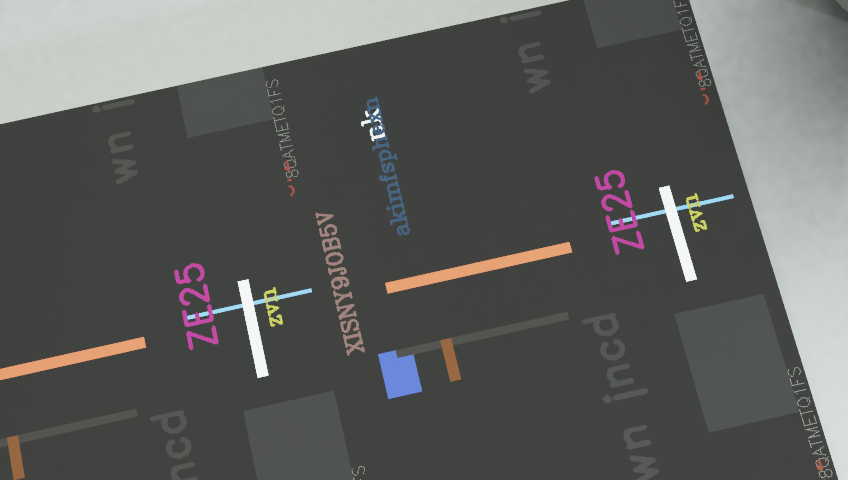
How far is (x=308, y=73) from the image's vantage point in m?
0.525

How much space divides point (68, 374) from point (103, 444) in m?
0.018

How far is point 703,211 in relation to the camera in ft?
1.662

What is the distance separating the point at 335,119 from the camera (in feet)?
1.705

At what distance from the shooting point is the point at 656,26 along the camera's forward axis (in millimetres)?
525

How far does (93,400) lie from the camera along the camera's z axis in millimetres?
495

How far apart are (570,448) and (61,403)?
105 millimetres

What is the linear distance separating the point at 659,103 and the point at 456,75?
0.146ft

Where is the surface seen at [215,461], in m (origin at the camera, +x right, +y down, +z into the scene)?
(-0.043, 0.045, 0.489)

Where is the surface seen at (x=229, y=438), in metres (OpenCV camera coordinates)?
(-0.040, 0.041, 0.491)

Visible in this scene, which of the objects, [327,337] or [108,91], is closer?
[327,337]

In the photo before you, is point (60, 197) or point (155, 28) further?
point (155, 28)

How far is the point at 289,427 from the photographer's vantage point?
1.611ft

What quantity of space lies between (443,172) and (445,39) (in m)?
0.032

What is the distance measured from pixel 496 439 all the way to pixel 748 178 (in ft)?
0.306

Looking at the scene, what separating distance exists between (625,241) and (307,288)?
0.222 feet

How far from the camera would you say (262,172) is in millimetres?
515

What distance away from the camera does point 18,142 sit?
521 millimetres

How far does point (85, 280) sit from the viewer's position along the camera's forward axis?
0.507 meters

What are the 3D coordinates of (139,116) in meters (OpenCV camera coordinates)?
(-0.062, -0.027, 0.522)
